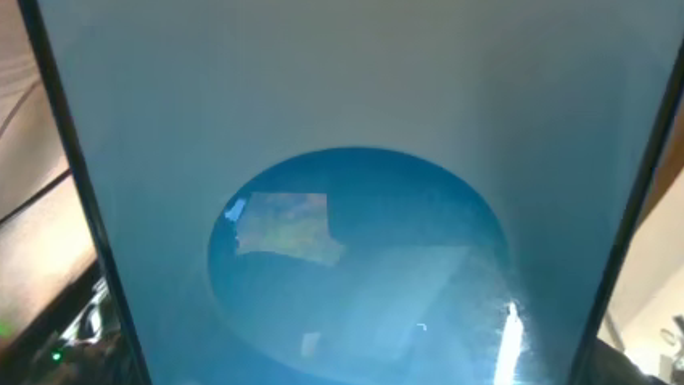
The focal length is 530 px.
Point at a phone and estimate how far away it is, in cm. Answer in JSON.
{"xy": [362, 78], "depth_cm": 6.5}
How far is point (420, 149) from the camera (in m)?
0.069
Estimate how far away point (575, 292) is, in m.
0.080
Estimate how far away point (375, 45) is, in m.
0.063
